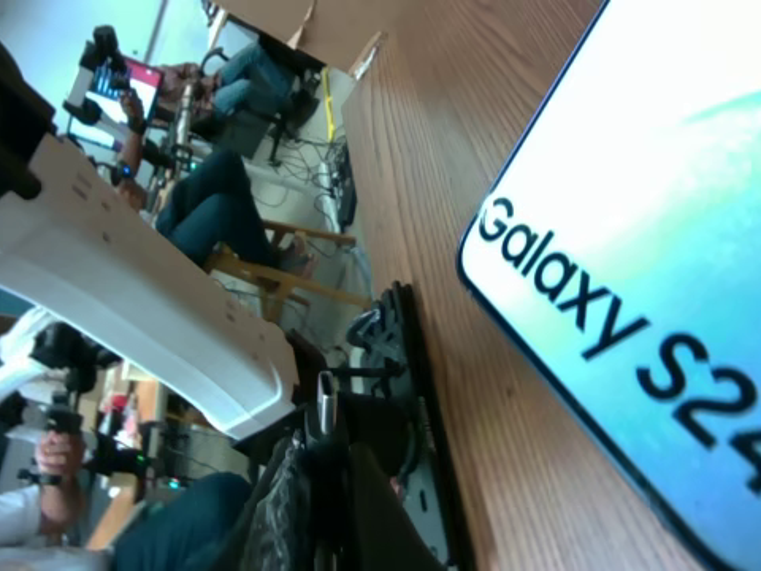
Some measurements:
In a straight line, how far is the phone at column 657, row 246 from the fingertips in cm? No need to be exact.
Roughly 6 centimeters

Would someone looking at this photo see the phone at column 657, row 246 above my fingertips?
Yes

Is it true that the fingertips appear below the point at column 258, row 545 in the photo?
No

